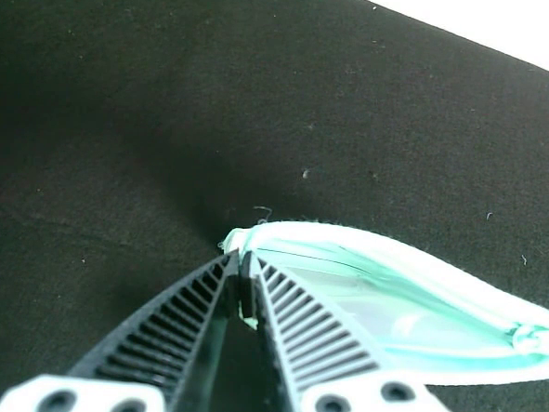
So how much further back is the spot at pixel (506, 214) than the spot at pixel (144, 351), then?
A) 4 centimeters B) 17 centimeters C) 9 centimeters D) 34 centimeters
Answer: B)
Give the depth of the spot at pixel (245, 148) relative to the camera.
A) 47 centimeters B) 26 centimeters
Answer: B)
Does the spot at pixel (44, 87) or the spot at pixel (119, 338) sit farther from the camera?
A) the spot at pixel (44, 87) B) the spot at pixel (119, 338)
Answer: A)
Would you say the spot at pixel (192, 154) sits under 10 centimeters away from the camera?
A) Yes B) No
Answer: B)
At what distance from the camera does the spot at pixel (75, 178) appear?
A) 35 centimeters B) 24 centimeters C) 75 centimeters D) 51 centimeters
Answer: B)
